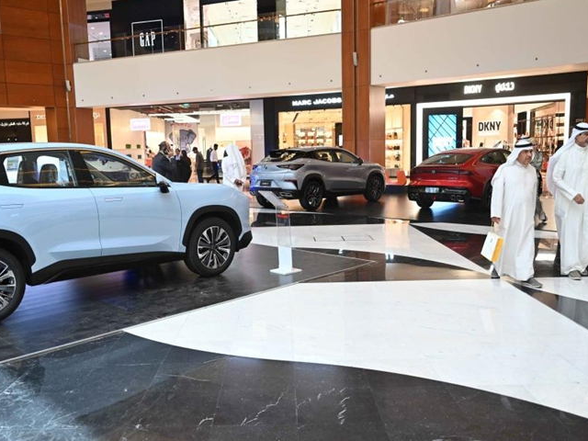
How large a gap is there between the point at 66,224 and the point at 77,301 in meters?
1.00

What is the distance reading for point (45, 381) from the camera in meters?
3.66

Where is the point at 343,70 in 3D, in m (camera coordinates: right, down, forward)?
(1.67, -5.08, 17.47)

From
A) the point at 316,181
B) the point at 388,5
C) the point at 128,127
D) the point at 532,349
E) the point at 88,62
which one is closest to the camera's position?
the point at 532,349

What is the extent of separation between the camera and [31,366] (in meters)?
3.94

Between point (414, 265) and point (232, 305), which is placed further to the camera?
point (414, 265)

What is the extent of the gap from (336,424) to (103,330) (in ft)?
8.49

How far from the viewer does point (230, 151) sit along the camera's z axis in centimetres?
1209

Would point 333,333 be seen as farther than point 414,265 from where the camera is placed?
No

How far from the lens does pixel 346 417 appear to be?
10.1ft

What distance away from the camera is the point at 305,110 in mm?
22572

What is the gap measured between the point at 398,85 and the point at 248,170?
9.83 metres

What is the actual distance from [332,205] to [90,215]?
9819mm

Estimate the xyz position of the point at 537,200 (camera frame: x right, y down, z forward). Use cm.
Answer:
(475, -38, 998)

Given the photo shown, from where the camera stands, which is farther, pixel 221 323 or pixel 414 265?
pixel 414 265

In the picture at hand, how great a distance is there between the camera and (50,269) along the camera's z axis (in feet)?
16.5

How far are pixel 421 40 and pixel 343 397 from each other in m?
14.7

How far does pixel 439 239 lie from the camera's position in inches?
351

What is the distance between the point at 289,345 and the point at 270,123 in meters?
20.0

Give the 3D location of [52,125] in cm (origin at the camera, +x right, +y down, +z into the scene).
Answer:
(-1035, -409, 2243)

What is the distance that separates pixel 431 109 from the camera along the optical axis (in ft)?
67.7

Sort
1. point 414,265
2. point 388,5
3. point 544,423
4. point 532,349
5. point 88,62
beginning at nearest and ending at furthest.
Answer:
point 544,423 < point 532,349 < point 414,265 < point 388,5 < point 88,62

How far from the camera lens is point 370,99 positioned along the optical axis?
17250mm
